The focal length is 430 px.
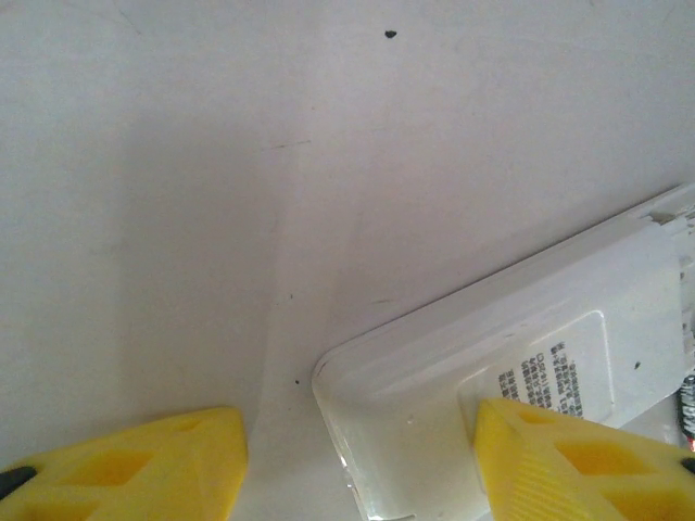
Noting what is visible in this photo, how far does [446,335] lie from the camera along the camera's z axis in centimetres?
8.7

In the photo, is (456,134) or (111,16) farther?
(456,134)

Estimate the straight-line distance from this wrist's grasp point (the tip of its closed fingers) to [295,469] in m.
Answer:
0.019

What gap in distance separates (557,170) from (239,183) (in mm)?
79

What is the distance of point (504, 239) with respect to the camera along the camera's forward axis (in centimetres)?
10.6

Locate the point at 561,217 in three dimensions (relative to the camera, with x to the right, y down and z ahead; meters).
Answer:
(0.056, -0.011, 0.112)

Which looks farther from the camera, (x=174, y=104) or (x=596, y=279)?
(x=596, y=279)

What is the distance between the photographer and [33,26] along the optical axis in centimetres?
6.6

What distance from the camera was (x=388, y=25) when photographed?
86 millimetres

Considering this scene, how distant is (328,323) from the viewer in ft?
0.305

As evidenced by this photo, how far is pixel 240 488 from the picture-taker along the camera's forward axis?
0.093 meters

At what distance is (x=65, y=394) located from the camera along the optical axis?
0.252ft

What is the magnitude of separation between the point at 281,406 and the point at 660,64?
13.2cm

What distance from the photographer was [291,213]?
0.086m

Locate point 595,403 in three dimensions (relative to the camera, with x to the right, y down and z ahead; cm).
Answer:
(6.1, 3.5, 10.4)

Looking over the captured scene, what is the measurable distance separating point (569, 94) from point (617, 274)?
0.149ft

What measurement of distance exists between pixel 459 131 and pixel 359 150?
0.081 ft

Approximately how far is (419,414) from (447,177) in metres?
0.052

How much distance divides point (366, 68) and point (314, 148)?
0.064 ft

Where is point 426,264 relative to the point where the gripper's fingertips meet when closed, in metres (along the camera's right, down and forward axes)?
(0.017, -0.034, 0.006)

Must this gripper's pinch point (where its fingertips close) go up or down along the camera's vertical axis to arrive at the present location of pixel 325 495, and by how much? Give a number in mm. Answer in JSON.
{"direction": "down", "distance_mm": 21}

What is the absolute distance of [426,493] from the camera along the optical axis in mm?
91

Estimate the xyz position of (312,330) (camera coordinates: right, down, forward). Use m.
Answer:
(-0.008, 0.015, 0.092)

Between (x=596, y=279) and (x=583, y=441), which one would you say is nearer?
(x=583, y=441)

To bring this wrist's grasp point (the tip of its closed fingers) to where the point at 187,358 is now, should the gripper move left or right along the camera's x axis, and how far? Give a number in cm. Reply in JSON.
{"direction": "left", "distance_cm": 3.3}
